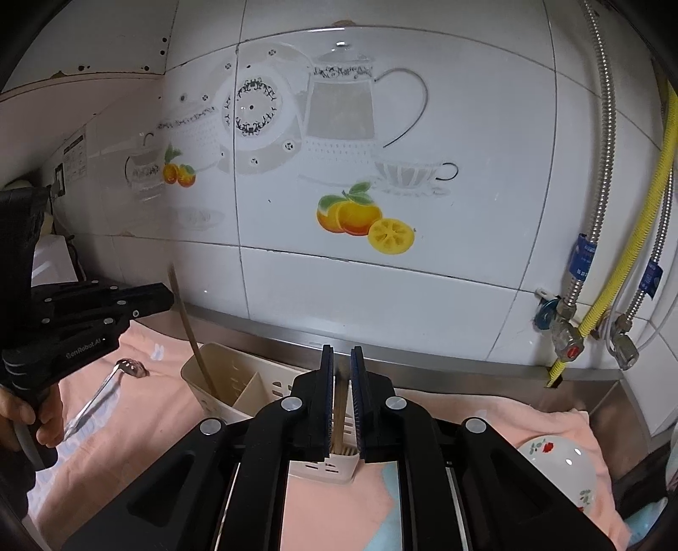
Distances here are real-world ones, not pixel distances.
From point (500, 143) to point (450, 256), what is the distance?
12.6 cm

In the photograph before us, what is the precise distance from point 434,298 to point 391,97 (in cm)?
21.0

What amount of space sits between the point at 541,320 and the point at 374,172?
25.6 centimetres

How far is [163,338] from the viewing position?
1.295ft

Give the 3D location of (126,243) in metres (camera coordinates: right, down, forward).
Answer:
(-0.384, -0.082, 0.353)

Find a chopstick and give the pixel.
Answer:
(339,407)

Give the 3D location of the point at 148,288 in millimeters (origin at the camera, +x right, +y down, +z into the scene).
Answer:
(-150, 0, 166)

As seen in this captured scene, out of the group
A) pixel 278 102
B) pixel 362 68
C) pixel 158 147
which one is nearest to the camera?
pixel 362 68

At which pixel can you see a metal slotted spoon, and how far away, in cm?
[129, 366], 33.3 cm

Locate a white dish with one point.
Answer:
(559, 471)

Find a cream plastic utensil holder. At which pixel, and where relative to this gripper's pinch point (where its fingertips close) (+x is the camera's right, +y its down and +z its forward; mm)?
[237,382], offset (-119, 73, 147)

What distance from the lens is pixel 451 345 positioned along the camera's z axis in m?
0.297

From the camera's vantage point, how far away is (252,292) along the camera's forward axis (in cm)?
32.9

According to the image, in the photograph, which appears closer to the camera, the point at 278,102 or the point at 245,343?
the point at 278,102

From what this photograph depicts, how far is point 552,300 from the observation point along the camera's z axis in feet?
0.737

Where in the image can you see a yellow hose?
(638, 241)

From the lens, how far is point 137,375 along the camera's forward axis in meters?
0.336

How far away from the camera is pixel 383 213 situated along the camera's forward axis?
241 millimetres

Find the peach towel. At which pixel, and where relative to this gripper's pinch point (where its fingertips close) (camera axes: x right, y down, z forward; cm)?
(140, 432), offset (-29.8, 18.0, 13.2)

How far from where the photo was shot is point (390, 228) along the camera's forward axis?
24.7 cm

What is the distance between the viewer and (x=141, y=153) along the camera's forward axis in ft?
0.849

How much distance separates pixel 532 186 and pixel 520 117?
69mm

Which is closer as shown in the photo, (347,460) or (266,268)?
(347,460)
